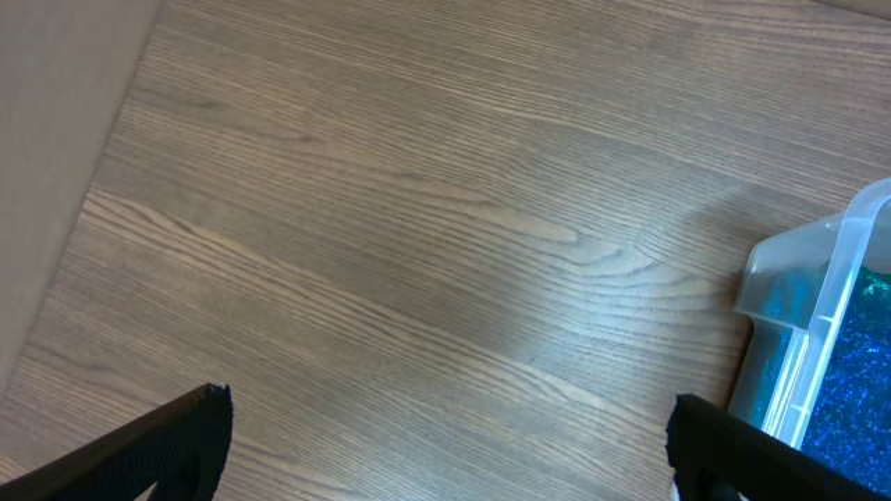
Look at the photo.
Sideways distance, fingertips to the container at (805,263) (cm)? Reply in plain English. To line the gripper up with the container, it needs to move 22.9cm right.
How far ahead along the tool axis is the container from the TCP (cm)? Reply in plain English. Depth-wise, along the approach, the container lies in front of the fingers by 18.4cm.
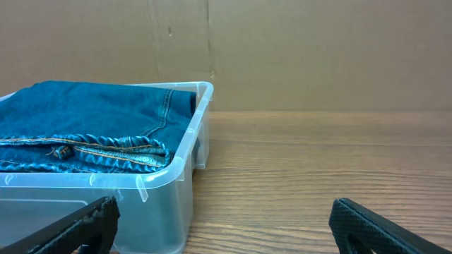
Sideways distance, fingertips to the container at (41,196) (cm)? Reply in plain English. To line the gripper up with the container, it needs to move 17.1cm left.
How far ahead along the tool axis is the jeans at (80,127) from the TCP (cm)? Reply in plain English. Depth-wise, along the approach, the jeans lie in front of the fingers by 19.2cm.
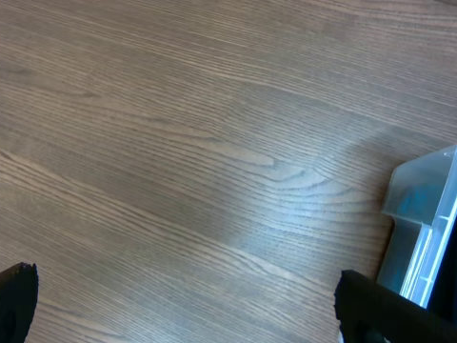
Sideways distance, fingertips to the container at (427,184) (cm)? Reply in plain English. To line the gripper up with the container, it needs to move 22.6cm right.
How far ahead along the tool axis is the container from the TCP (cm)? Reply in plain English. Depth-wise, along the approach, the container lies in front of the fingers by 18.2cm.
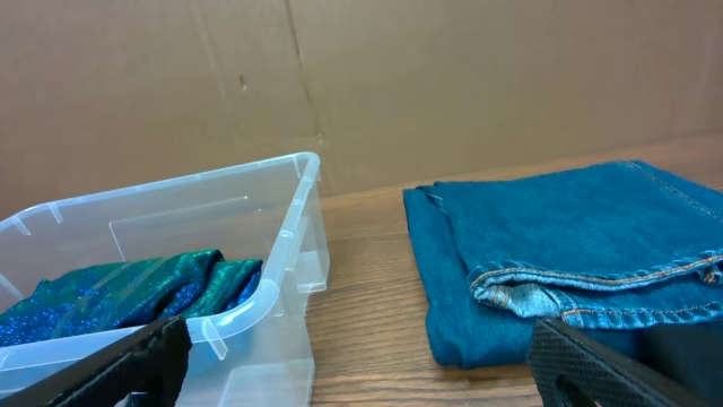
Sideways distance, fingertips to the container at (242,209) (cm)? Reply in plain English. To line the gripper up with the container, it needs to move 14.7cm left.
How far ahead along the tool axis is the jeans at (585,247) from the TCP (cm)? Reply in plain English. Depth-wise, along the approach, the jeans at (585,247) lie in front of the fingers by 20.4cm.
